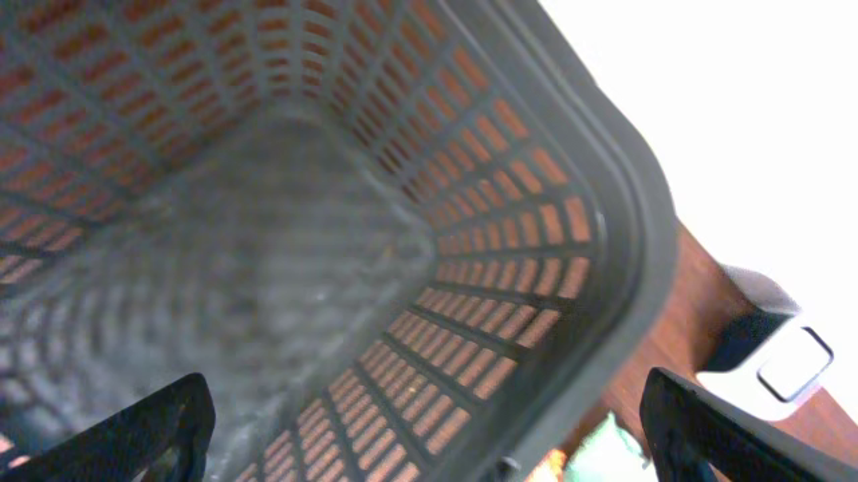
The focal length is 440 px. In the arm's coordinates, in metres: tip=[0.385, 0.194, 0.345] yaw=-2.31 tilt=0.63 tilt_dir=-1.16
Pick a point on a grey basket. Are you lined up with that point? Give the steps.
Grey basket: pixel (338, 209)
Where the gripper would land, going straight down: (328, 313)
Error right in the image ≈ 0.006 m
Error up in the image ≈ 0.100 m
Image right, in the arm's axes = (cos(yaw), sin(yaw)) = (cos(-2.31), sin(-2.31)) = (-0.674, -0.739)
Image up, in the arm's axes = (-sin(yaw), cos(yaw)) = (0.739, -0.674)
Move = error right × image right + error up × image up = 0.006 × (-0.674, -0.739) + 0.100 × (0.739, -0.674) = (0.070, -0.072) m
Target = tip + move = (0.385, 0.194) + (0.070, -0.072) = (0.455, 0.122) m
Distance to move = √(0.070² + (-0.072)²) = 0.100 m
Lined up (within 0.02 m)? 0.100 ≥ 0.02, so no
